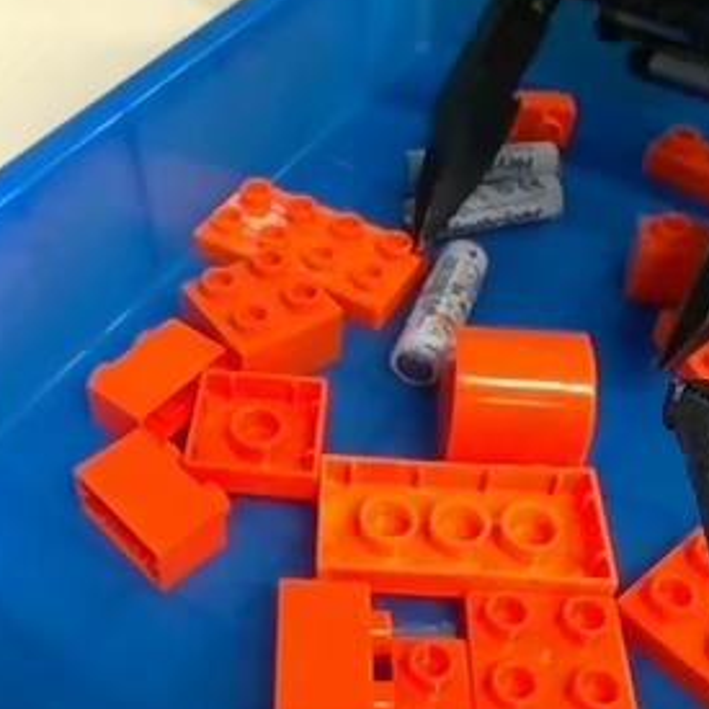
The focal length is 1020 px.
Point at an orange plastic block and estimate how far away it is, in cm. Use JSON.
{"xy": [547, 653], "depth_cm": 19.4}
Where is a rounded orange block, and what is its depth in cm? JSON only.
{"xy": [519, 388], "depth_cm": 21.8}
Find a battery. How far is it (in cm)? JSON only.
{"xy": [421, 354], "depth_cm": 25.1}
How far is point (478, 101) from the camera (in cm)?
27.3
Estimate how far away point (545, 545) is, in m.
0.208
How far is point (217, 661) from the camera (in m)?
0.206
